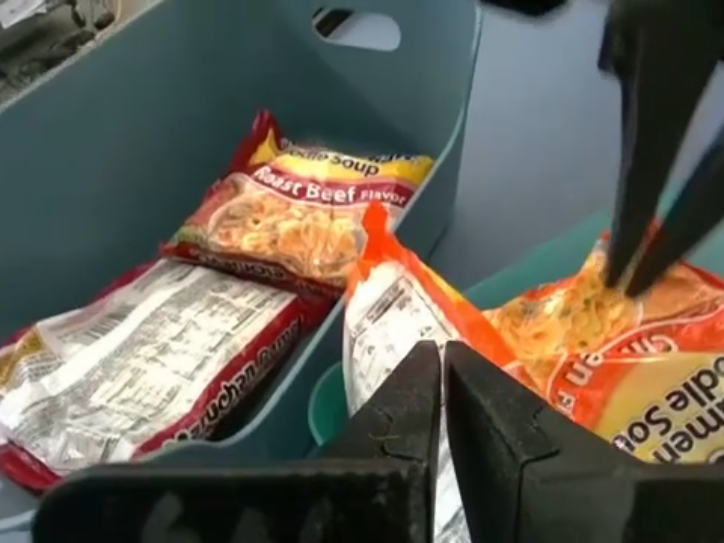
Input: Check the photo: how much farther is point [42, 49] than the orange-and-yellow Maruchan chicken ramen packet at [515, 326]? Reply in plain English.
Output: 2462 millimeters.
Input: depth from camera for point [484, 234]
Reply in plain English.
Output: 285 millimeters.
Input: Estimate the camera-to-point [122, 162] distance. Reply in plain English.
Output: Close to 284 millimeters.
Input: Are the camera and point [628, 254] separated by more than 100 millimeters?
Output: Yes
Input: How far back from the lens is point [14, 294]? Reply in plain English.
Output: That's 261 millimeters.
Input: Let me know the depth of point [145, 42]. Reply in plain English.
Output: Point [145, 42] sits about 273 millimeters away.
